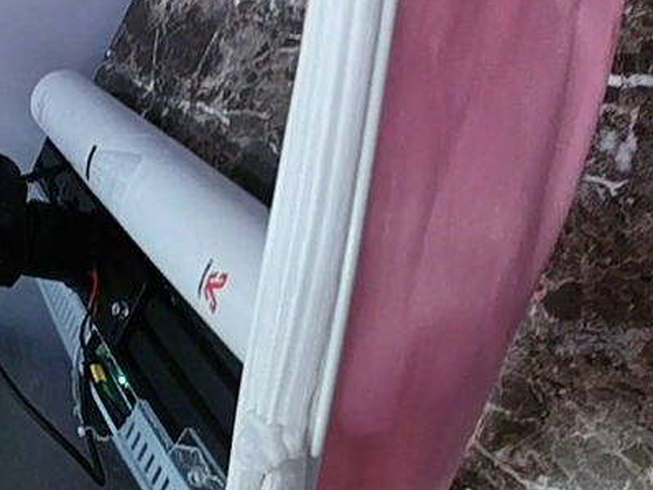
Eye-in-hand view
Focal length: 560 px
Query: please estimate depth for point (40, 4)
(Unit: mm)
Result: 486
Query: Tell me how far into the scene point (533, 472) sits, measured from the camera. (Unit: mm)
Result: 207
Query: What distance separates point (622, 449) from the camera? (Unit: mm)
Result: 187
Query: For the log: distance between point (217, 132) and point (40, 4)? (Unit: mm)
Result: 293
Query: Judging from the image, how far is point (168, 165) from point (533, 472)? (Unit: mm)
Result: 242
